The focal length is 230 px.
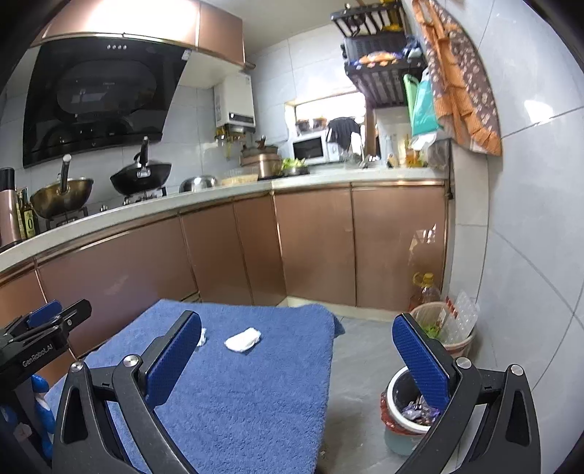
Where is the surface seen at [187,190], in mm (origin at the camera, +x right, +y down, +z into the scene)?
(-583, -311, 1068)

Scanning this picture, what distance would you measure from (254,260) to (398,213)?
726 millimetres

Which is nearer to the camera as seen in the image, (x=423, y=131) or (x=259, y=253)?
(x=423, y=131)

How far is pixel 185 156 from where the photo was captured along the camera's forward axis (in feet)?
4.200

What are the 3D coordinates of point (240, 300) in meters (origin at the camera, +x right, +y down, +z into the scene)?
(-0.271, 0.252, 1.046)

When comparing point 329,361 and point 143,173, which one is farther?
point 143,173

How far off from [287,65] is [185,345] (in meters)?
2.062

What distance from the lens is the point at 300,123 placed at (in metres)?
1.573

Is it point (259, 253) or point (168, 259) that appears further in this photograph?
point (259, 253)

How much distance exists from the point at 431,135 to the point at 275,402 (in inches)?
32.08

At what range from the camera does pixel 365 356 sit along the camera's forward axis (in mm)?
918

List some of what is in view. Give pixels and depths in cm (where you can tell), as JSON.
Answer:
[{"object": "small bin", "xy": [396, 394], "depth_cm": 46.2}, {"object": "wadded tissue", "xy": [243, 340], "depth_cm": 43.5}, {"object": "oil bottle", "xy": [425, 290], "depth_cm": 86.4}, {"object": "twisted tissue", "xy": [202, 336]}]

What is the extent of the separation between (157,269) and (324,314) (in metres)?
0.573

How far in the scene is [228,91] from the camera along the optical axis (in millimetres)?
1330

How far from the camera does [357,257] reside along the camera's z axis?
1.091 metres

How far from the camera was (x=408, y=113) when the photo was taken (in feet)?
3.809

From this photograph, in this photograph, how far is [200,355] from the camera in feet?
1.338
